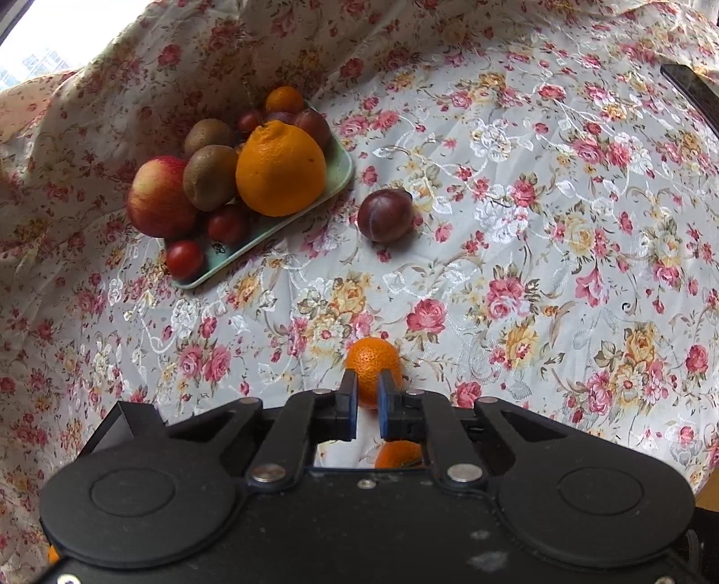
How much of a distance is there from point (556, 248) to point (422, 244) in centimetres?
9.4

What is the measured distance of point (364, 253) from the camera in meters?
0.232

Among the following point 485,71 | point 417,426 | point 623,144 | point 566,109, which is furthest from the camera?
point 485,71

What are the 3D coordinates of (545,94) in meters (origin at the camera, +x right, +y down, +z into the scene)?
(0.165, -0.189, 0.241)

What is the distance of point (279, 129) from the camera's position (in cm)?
20.3

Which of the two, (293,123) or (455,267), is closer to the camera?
(455,267)

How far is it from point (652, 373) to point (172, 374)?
36.4 centimetres

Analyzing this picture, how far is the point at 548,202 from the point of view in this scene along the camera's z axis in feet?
0.691

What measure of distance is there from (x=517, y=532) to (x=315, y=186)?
227 millimetres

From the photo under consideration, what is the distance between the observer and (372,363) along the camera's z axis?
150mm

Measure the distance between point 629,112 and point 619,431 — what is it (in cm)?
28.6

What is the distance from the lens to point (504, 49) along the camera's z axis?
0.900ft

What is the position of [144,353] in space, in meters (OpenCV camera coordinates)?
(-0.207, 0.054, 0.257)

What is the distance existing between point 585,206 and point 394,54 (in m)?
0.237

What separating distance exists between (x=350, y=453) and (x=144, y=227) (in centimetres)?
24.1

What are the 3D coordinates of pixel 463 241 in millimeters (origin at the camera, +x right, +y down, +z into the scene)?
(64, -36, 217)

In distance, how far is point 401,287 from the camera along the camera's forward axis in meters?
0.219

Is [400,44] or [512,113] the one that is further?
[400,44]

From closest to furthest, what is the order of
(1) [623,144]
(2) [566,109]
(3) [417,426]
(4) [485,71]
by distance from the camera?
1. (3) [417,426]
2. (1) [623,144]
3. (2) [566,109]
4. (4) [485,71]

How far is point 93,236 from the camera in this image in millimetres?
286

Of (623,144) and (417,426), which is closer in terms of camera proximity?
(417,426)

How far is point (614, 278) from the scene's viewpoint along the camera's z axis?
0.184 m

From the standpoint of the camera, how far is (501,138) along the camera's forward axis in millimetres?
237
